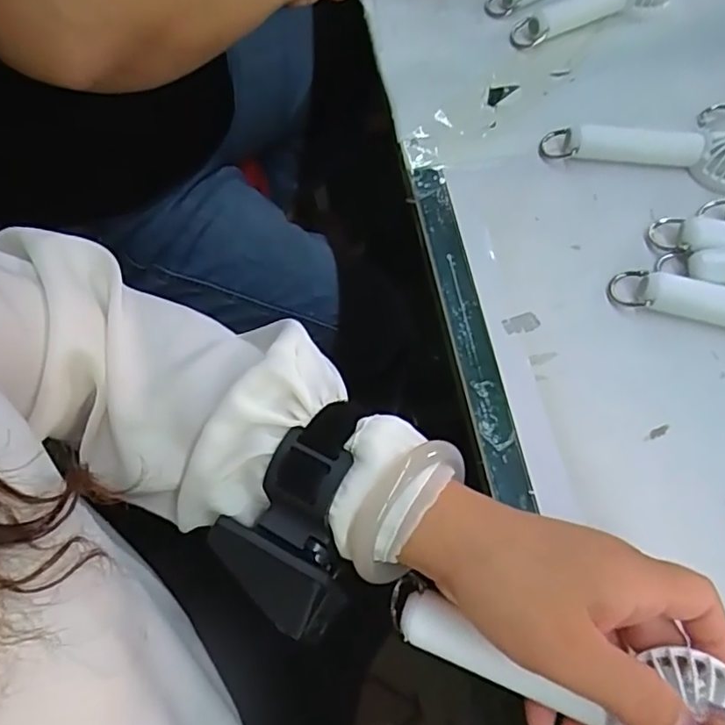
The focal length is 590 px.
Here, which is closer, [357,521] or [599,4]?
[357,521]

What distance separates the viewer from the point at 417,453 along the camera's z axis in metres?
0.262

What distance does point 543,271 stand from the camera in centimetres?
39.9

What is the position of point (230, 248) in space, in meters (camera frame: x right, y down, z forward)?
(-0.140, -0.121, 0.617)

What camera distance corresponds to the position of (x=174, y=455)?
29.8 centimetres

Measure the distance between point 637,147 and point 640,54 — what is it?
5.38 inches

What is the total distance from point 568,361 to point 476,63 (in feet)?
0.924

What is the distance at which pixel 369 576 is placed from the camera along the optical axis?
0.274 m

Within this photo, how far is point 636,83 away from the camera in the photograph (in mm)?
495

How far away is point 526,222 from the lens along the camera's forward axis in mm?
416

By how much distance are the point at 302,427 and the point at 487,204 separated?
0.240 metres

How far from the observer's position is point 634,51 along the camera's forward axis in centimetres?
50.0

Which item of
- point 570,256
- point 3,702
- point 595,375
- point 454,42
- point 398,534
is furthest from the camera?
point 454,42

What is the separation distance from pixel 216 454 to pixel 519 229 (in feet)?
0.874

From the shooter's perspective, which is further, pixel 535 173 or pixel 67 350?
pixel 535 173

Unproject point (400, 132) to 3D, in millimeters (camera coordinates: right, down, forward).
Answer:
(30, -182, 452)

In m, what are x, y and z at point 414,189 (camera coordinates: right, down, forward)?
(0.039, -0.130, 0.430)

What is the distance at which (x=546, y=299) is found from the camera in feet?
1.272

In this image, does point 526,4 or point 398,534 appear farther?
point 526,4

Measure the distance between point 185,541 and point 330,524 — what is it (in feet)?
0.785

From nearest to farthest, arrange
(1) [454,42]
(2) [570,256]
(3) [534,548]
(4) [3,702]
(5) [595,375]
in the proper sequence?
(4) [3,702], (3) [534,548], (5) [595,375], (2) [570,256], (1) [454,42]

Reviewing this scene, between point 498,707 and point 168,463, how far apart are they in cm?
85.6

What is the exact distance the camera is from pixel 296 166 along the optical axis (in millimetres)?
989
